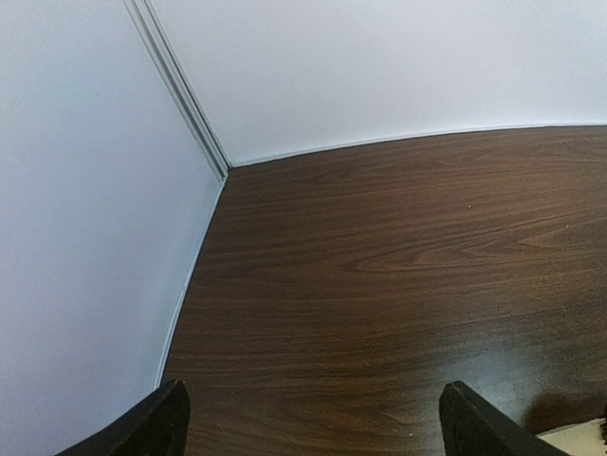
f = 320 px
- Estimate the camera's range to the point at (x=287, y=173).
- Depth: 0.587 m.
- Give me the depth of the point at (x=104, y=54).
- Looks like 0.346 m.
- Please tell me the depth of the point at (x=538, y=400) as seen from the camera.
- It's about 0.246 m away.
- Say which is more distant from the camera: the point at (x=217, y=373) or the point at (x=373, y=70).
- The point at (x=373, y=70) is the farther one.
